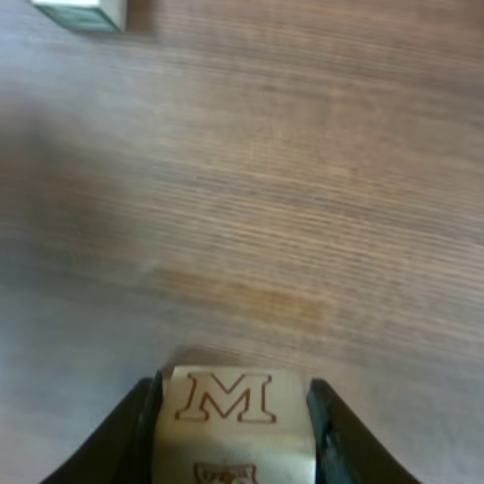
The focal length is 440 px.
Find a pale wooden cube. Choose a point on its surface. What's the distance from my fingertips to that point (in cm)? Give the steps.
Where the fingertips would meet: pixel (234, 401), depth ≈ 9.5 cm
Pale wooden cube: pixel (234, 432), depth ≈ 8.0 cm
Ahead = object depth − fingertip depth = 8.0 − 9.5 = -1.5 cm
Right of the fingertips ≈ 0.0 cm
Down from the fingertips ≈ 0.0 cm
Distance = √(ahead² + right² + down²) = √((-1.5)² + 0.0² + 0.0²) = 1.5 cm
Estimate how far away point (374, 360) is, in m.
0.207
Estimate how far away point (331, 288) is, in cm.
20.4
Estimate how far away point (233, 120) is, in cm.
19.9
